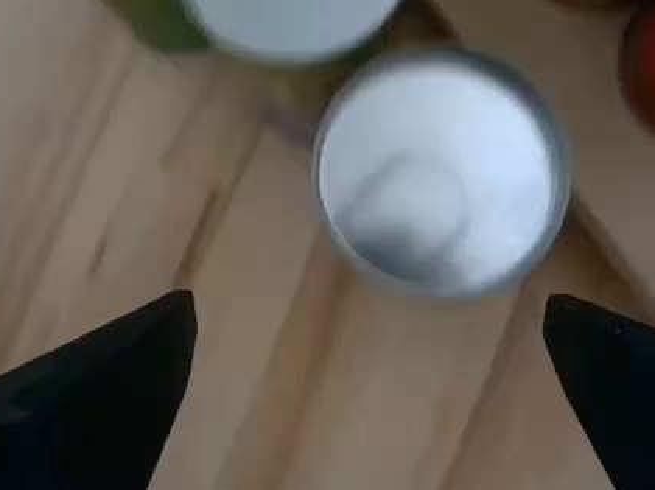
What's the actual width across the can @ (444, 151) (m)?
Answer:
0.065 m
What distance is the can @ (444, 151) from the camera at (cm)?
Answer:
12.9 cm
